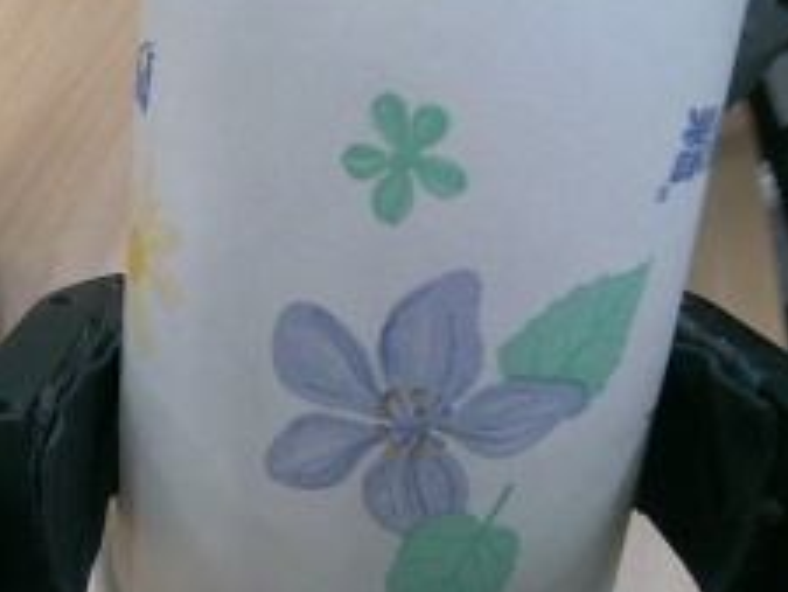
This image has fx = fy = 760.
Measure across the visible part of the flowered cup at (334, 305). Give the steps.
Physical span ≈ 5.2 cm
Endpoints: (132, 292), (670, 329)
Span in pixels = √((670 − 132)² + (329 − 292)²) = 539 px
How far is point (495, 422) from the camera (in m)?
0.07
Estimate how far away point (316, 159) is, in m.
0.06
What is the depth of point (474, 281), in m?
0.06
